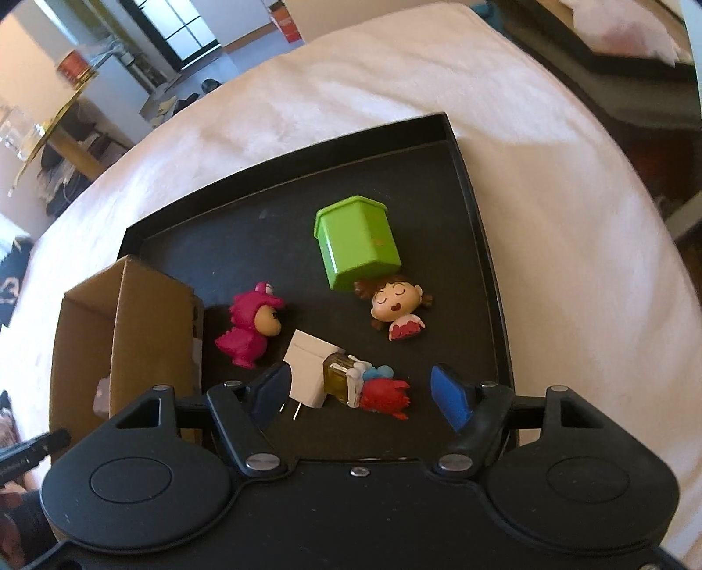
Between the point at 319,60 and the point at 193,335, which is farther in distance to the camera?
the point at 319,60

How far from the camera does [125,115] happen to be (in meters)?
1.32

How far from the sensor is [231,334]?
23.0cm

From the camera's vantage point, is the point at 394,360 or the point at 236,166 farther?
the point at 236,166

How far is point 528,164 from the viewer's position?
23.1 centimetres

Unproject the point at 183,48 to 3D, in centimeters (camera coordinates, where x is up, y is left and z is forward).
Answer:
(233.4, 171.6, 215.4)

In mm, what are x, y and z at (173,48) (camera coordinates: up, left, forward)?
(2341, 1815, 2116)

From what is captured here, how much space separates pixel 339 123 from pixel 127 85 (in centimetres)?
296.8

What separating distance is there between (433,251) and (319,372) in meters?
0.12

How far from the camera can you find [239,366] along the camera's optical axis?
0.25m

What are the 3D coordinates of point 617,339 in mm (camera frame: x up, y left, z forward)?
(-32, -164, 159)

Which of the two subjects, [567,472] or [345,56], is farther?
[345,56]

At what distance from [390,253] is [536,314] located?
10.3 cm

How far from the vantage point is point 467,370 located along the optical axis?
19.5cm

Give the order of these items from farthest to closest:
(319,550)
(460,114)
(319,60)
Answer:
(319,60), (460,114), (319,550)

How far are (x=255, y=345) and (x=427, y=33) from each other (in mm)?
484

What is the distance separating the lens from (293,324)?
246 mm

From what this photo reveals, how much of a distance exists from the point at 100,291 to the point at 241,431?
27.5 cm

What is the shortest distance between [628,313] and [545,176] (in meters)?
0.12

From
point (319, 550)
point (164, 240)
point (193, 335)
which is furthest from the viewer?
point (164, 240)

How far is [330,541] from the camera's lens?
3.8cm

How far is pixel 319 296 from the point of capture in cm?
24.8

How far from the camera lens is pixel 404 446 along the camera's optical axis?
190 mm
